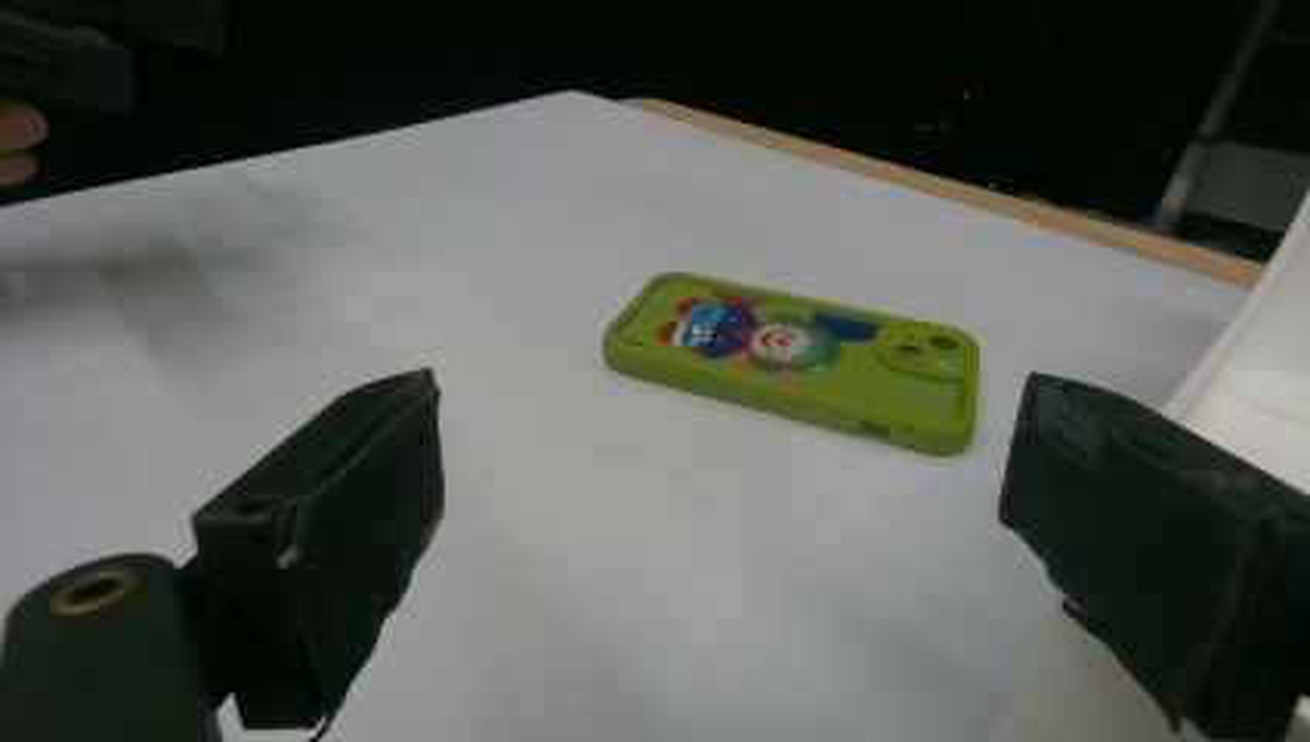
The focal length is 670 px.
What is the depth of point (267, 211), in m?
0.421
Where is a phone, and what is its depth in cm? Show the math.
Pixel: (860, 372)
Edge pixels: (625, 311), (975, 399)
Size in the image = √((975 − 625)² + (399 − 311)²) = 361 px
Real size ≈ 14.9 cm
Distance = focal length × real size / size in the image = 670 × 14.9 / 361 = 27.7 cm
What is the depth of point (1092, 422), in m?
0.075
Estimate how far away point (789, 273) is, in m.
0.361
